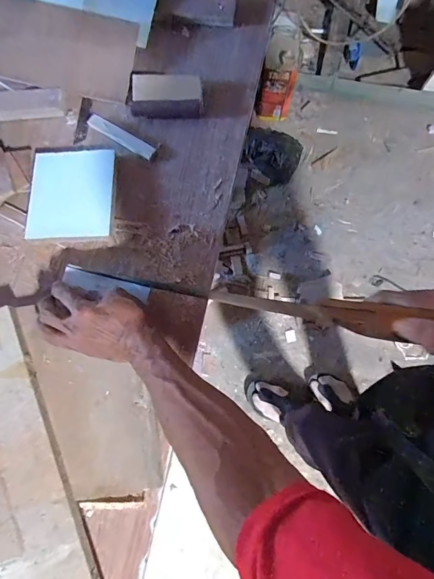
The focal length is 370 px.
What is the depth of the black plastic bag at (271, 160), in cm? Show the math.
Edge pixels: (242, 149), (298, 165)
True size ≈ 20.0 cm
Size in the image = √((298 − 242)² + (165 − 149)²) = 58 px
Depth = focal length × true size / size in the image = 370 × 20.0 / 58 = 127.6 cm
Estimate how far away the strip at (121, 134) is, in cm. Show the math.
Edge pixels: (88, 117), (153, 155)
True size ≈ 10.7 cm
Size in the image = √((153 − 88)² + (155 − 117)²) = 75 px
Depth = focal length × true size / size in the image = 370 × 10.7 / 75 = 52.8 cm
